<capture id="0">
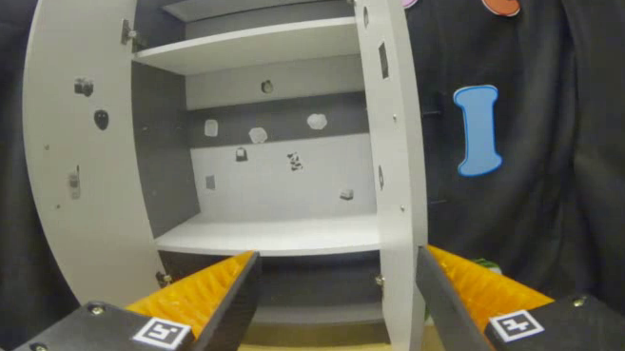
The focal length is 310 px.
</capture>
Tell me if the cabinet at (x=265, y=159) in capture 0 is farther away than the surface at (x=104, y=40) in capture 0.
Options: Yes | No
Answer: Yes
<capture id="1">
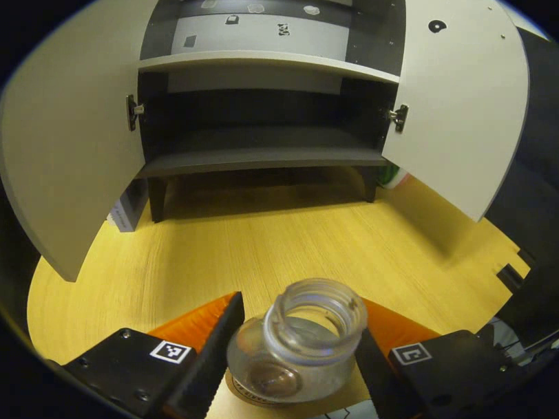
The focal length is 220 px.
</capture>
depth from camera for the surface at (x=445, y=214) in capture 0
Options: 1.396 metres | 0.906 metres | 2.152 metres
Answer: 0.906 metres
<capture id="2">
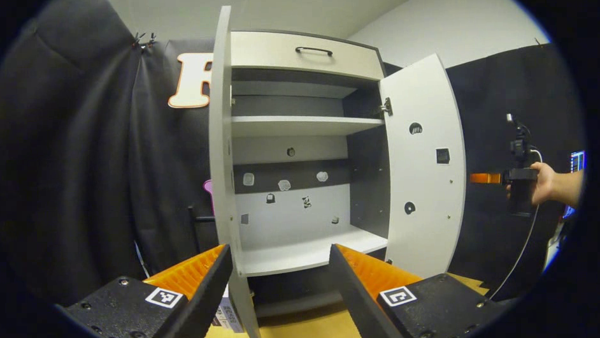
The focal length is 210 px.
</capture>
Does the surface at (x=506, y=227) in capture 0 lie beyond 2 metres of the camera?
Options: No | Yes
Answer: No
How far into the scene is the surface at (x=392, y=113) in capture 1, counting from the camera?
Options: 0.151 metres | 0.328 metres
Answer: 0.328 metres
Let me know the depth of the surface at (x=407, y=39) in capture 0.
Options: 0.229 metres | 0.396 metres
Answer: 0.229 metres
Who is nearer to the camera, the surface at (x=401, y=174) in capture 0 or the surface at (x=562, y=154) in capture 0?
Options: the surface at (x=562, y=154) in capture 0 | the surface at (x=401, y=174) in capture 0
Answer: the surface at (x=401, y=174) in capture 0
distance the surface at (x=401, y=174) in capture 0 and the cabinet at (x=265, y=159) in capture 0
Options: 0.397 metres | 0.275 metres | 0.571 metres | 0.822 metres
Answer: 0.571 metres
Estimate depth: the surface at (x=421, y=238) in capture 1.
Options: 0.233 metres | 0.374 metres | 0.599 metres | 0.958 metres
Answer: 0.374 metres
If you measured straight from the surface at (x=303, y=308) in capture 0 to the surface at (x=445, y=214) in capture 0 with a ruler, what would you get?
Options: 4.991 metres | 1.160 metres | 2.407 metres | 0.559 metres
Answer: 0.559 metres
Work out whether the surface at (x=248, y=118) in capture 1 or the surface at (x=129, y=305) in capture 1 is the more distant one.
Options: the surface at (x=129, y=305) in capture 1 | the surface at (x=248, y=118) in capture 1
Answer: the surface at (x=248, y=118) in capture 1
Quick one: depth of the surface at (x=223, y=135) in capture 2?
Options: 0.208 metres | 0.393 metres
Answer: 0.208 metres
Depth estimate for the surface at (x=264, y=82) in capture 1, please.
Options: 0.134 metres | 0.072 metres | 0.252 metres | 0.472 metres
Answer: 0.472 metres
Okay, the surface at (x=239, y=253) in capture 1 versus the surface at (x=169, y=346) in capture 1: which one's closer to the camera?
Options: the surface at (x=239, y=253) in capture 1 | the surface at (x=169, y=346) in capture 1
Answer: the surface at (x=169, y=346) in capture 1
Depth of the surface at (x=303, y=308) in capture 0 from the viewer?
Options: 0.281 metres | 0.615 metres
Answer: 0.615 metres
